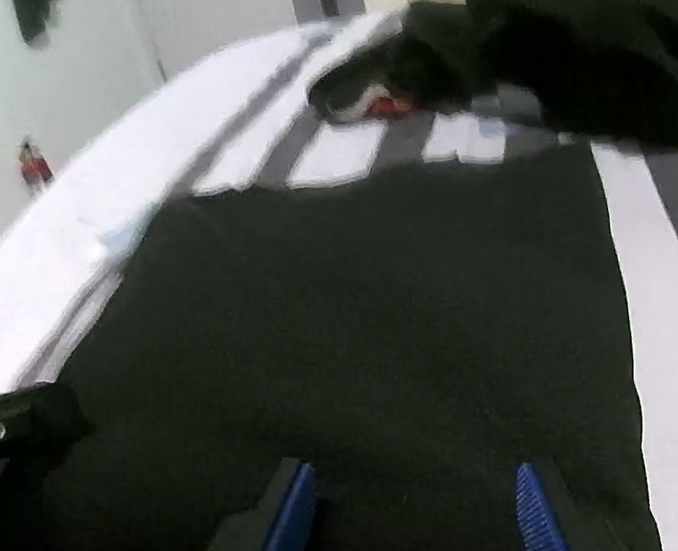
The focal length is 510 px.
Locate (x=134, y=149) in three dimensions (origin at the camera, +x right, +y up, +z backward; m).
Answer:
(-0.263, 0.164, -0.602)

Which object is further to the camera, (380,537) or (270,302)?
(270,302)

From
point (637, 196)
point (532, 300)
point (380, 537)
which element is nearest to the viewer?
point (380, 537)

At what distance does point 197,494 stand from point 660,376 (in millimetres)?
181

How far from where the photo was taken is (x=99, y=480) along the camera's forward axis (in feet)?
0.52

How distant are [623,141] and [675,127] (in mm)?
43

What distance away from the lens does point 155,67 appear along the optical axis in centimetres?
229.0

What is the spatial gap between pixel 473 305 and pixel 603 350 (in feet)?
0.18

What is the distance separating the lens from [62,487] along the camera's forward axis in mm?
158

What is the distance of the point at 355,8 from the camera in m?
1.50

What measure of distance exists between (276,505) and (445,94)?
39.9 centimetres

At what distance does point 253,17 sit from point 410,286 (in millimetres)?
2151

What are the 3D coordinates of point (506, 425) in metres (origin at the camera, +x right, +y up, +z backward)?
(0.055, -0.049, -0.155)

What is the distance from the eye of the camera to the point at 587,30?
285 mm

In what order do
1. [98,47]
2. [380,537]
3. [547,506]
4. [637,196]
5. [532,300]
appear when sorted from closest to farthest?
[547,506]
[380,537]
[532,300]
[637,196]
[98,47]

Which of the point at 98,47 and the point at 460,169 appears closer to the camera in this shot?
the point at 460,169

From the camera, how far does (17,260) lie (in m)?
0.47

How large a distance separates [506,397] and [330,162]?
0.926 ft

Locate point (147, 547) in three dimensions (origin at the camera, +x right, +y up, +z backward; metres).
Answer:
(-0.065, -0.084, -0.138)

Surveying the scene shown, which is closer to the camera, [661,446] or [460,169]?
[661,446]

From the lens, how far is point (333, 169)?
1.287 ft

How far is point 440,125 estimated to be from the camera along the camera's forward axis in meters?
0.41

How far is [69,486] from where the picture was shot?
0.16 metres
